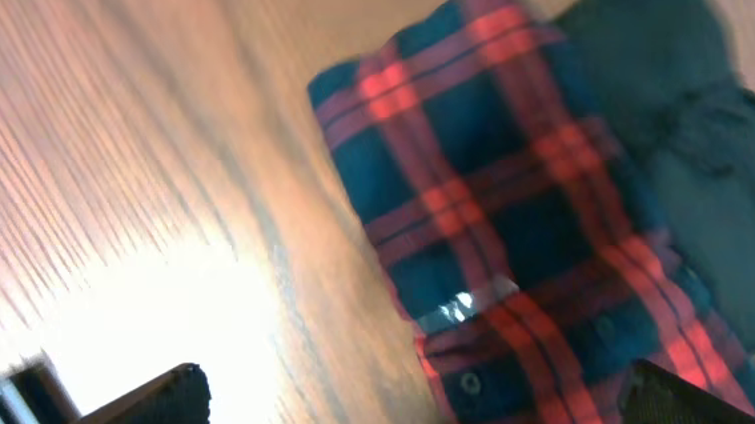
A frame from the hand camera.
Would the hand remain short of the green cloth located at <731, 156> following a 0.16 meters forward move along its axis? yes
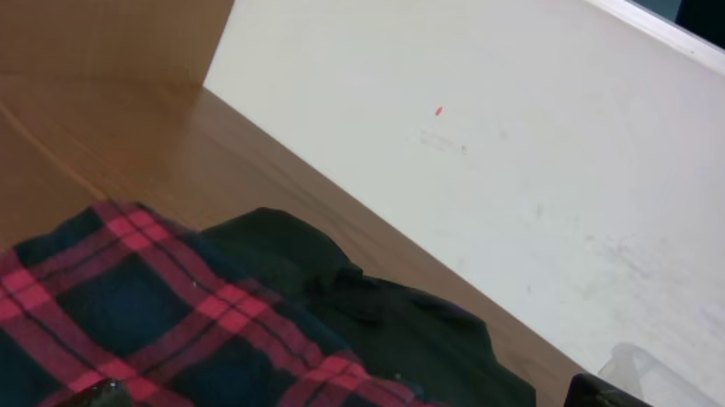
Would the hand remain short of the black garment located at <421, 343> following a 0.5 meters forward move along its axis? no
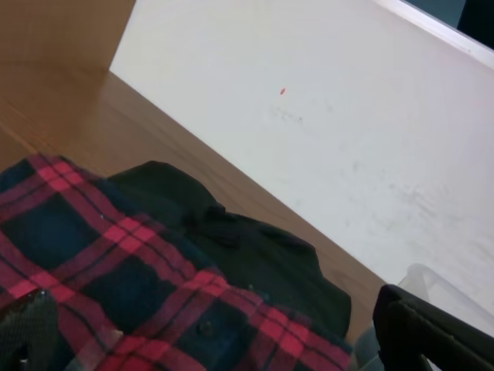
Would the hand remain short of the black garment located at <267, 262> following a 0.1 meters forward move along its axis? yes
